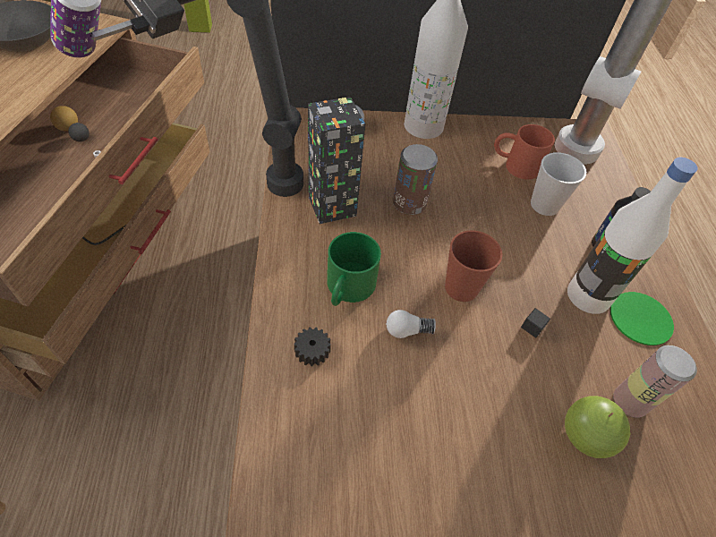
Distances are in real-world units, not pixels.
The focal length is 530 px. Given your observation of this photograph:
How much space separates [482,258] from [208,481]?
2.884 ft

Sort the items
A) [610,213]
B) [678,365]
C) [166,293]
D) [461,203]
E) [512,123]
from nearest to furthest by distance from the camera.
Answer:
[678,365]
[610,213]
[461,203]
[512,123]
[166,293]

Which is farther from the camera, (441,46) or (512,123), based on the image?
(512,123)

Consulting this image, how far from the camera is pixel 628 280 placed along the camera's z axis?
83.1 centimetres

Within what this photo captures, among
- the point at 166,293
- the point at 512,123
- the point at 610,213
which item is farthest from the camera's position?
the point at 166,293

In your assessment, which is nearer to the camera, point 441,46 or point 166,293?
point 441,46

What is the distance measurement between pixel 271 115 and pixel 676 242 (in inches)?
63.50

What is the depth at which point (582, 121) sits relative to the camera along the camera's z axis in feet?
3.56

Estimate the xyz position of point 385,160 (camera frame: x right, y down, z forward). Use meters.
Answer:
(0.056, -0.223, 1.101)

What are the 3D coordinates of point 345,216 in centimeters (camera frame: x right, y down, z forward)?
(-2.4, -9.7, 99.0)

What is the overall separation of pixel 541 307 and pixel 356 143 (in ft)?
1.36

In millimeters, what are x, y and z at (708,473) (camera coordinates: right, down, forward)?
(496, 289, 753)

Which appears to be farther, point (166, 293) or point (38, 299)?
point (166, 293)

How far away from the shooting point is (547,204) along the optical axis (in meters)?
1.01

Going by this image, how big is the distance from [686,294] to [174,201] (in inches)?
48.37

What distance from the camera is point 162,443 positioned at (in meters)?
1.34

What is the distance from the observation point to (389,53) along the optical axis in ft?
4.18

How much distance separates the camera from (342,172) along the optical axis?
89.7 centimetres

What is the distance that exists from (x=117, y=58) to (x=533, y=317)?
4.097 feet

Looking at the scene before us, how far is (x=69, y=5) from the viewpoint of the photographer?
2.535ft

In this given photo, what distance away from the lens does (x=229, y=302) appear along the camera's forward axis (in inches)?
63.02

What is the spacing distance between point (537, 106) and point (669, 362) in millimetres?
900

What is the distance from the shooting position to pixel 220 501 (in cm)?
126.5
